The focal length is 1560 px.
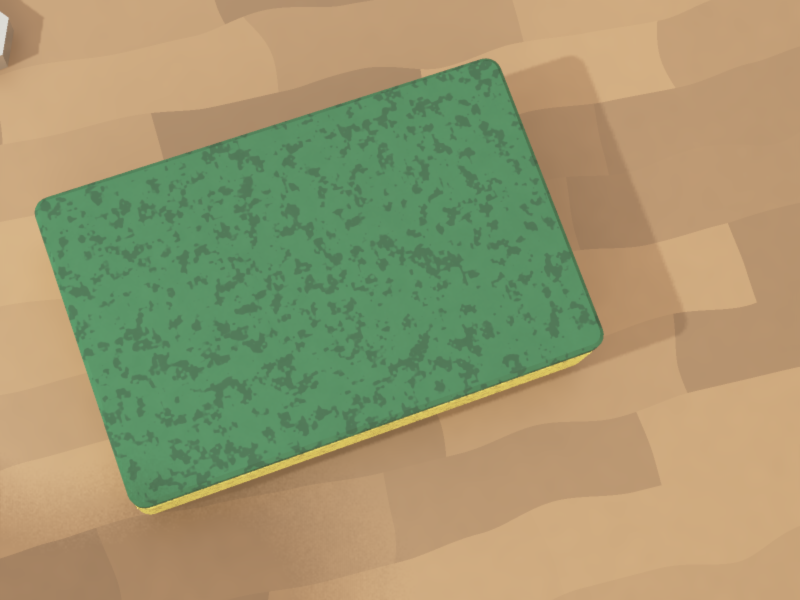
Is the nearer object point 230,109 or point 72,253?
point 72,253

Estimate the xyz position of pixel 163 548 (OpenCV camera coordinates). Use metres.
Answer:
(-0.054, 0.056, 0.354)

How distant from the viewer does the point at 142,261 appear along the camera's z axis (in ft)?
1.12

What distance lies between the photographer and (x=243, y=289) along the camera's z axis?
342 millimetres

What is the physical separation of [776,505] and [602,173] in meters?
0.09

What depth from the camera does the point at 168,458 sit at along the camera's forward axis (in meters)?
0.33

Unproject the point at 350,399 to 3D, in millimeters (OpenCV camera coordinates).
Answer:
(-11, 22, 339)

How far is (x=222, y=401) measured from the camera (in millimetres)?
337

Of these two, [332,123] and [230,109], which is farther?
[230,109]

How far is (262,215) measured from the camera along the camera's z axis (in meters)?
0.35

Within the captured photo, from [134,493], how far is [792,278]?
167 mm

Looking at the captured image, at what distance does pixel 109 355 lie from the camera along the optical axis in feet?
1.10

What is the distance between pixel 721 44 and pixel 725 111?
1.8cm

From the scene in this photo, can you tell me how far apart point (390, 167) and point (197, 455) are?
77 millimetres

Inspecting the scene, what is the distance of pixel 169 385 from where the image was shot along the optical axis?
1.103ft

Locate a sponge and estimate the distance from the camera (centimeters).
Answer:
(316,283), 34.4 centimeters

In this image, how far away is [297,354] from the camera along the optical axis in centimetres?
34.0
